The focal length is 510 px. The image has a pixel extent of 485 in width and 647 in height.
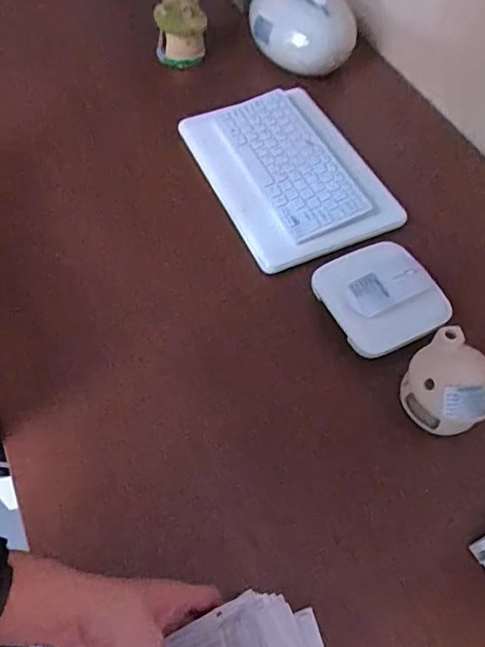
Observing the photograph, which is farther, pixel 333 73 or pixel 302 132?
pixel 333 73

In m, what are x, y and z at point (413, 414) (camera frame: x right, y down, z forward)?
(0.193, 0.102, 0.580)

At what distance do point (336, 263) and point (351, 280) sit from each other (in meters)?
0.041

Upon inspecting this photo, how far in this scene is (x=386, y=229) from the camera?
2.330ft

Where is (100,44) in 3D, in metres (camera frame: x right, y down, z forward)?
(-0.166, -0.327, 0.604)

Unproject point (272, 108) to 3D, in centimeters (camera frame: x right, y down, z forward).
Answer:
(4.7, -33.1, 79.5)

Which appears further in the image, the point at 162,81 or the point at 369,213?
the point at 162,81

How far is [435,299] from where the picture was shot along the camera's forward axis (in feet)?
1.981

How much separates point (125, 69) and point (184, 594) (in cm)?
62.9

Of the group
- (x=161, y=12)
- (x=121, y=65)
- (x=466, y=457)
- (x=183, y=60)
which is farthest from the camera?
(x=183, y=60)

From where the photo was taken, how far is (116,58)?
2.151 ft

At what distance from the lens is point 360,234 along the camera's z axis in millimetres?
704

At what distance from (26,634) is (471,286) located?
625mm

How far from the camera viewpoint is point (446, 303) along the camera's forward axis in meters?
0.609

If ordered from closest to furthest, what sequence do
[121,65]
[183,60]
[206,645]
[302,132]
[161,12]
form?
[206,645]
[121,65]
[302,132]
[161,12]
[183,60]

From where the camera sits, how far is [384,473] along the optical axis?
0.575 meters

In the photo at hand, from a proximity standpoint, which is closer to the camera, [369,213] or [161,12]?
[369,213]

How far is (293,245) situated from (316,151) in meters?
0.165

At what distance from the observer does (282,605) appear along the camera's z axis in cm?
45.3

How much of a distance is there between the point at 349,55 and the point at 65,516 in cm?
84.1

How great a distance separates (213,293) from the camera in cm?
71.6

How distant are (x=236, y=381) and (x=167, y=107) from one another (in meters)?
0.443

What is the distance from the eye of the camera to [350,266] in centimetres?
62.4
